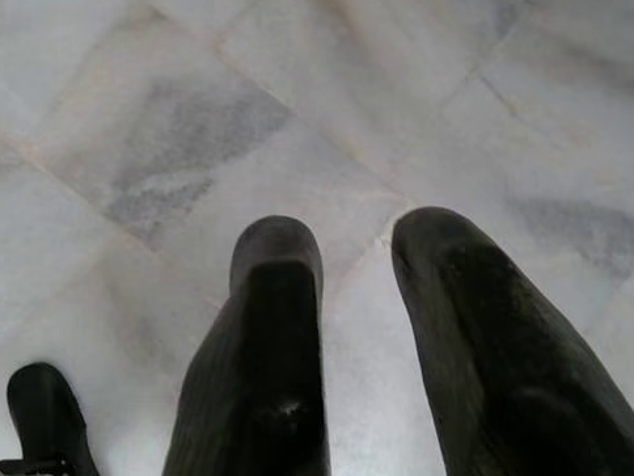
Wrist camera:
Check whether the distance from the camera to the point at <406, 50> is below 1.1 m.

yes

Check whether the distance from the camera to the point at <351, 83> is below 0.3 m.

no

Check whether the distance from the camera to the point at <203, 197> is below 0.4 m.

no

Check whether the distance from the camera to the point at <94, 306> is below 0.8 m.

yes

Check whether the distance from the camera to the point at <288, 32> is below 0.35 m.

no

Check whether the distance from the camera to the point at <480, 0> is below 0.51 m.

no

